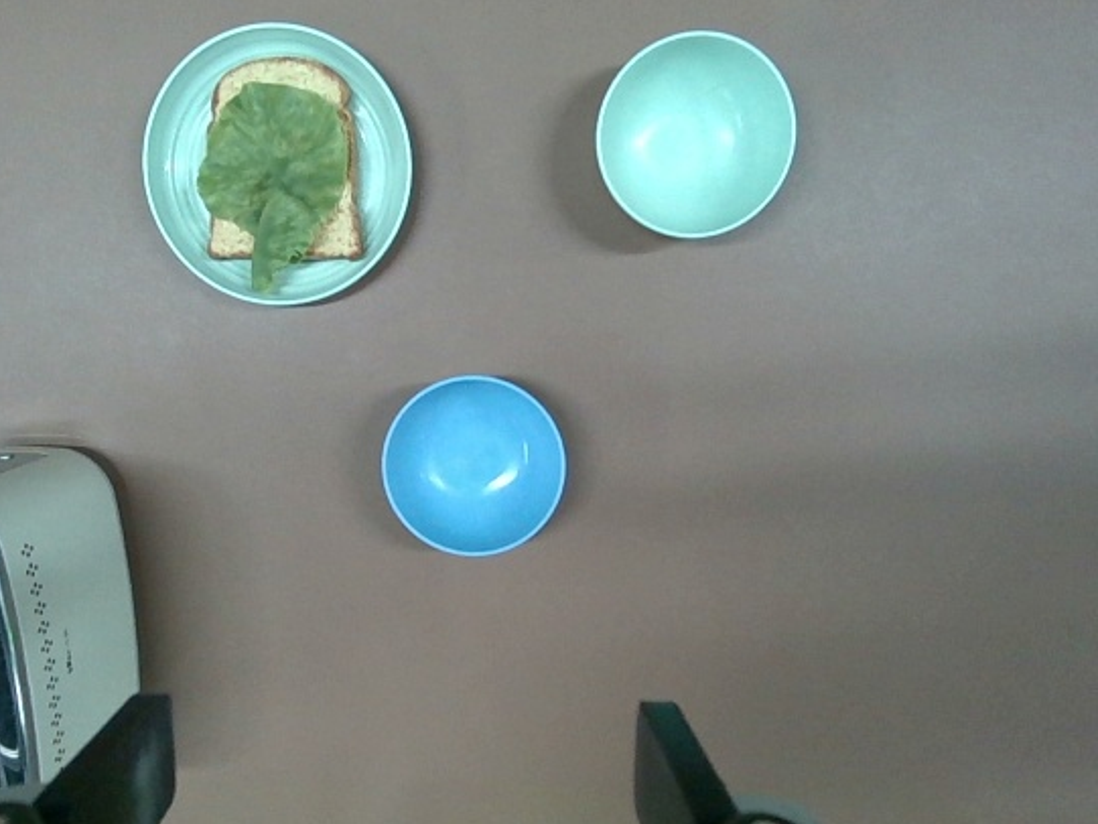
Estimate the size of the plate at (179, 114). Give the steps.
Actual span ≈ 20.0 cm
Opposite edges: (277, 23), (277, 305)
Apparent span = 305 - 23 = 282 px
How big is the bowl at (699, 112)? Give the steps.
Actual span ≈ 13.5 cm
Opposite edges: (695, 31), (695, 238)
Apparent span = 238 - 31 = 207 px
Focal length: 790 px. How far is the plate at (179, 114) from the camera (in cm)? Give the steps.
Depth = focal length * actual span / apparent span = 790 * 20.0 / 282 = 56.0 cm
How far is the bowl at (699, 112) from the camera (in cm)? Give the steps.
Depth = focal length * actual span / apparent span = 790 * 13.5 / 207 = 51.5 cm
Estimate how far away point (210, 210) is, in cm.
57.5
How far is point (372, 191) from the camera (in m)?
0.592
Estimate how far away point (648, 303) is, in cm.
60.5
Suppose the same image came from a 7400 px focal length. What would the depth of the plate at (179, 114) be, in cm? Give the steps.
Depth = focal length * actual span / apparent span = 7400 * 20.0 / 282 = 524.8 cm
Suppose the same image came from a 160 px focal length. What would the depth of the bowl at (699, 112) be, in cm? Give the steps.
Depth = focal length * actual span / apparent span = 160 * 13.5 / 207 = 10.4 cm
